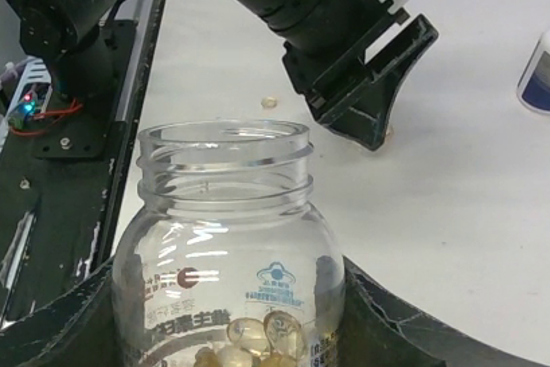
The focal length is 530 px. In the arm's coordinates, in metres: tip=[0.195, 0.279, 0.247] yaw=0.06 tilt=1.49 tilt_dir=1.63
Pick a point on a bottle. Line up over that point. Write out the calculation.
Bottle: pixel (229, 266)
Going straight down, the gripper lands at: (232, 260)
Error right in the picture ≈ 0.002 m
Error up in the picture ≈ -0.025 m
Picture right, in the arm's axes = (cos(yaw), sin(yaw)) = (cos(0.06), sin(0.06)) = (0.998, 0.060)
Picture up, in the arm's axes = (-sin(yaw), cos(yaw)) = (-0.060, 0.998)
Move = error right × picture right + error up × picture up = 0.002 × (0.998, 0.060) + (-0.025) × (-0.060, 0.998) = (0.003, -0.025) m
Target = tip + move = (0.195, 0.279) + (0.003, -0.025) = (0.198, 0.254) m
Distance to move = √(0.003² + (-0.025)²) = 0.025 m
Lined up before the move (within 0.02 m)? 0.025 ≥ 0.02, so no
